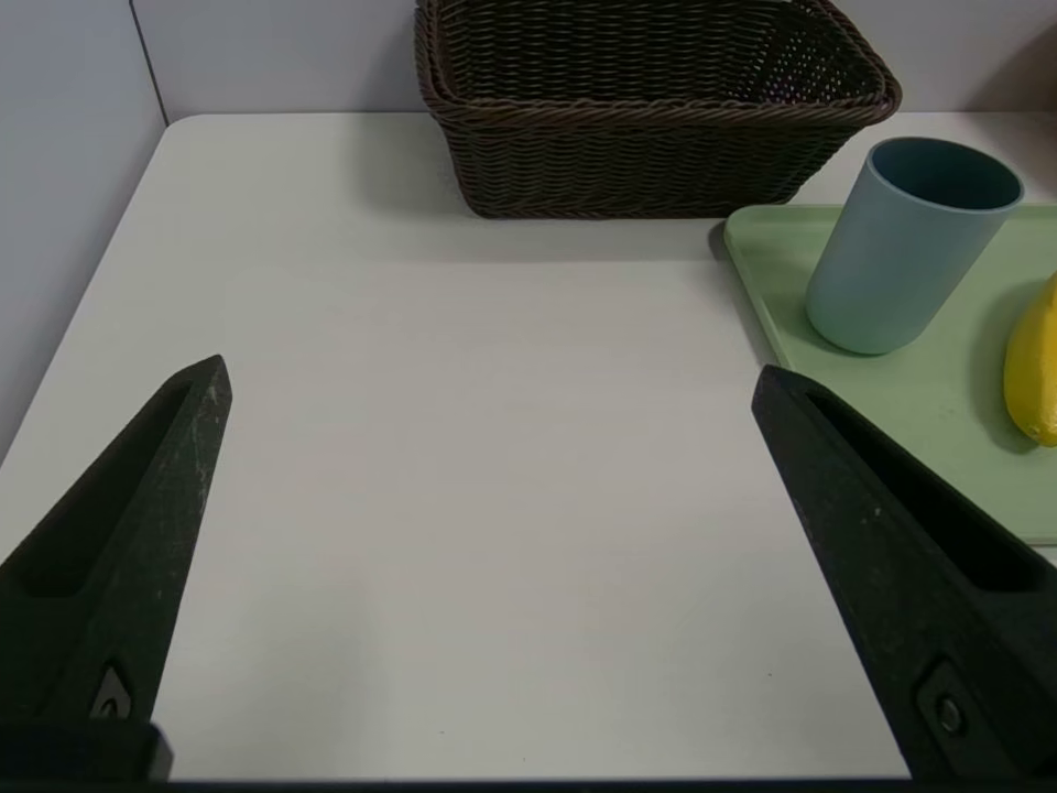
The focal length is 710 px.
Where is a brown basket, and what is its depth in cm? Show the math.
Pixel: (647, 111)
Edges: (428, 109), (896, 109)
Span in pixels = 896 - 428 = 468 px
Actual span ≈ 27.9 cm
Depth = focal length * actual span / span in pixels = 710 * 27.9 / 468 = 42.3 cm
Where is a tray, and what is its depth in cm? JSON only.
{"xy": [943, 441], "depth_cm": 37.2}
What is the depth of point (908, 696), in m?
0.085
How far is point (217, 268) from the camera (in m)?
0.480
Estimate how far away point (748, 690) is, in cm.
29.2
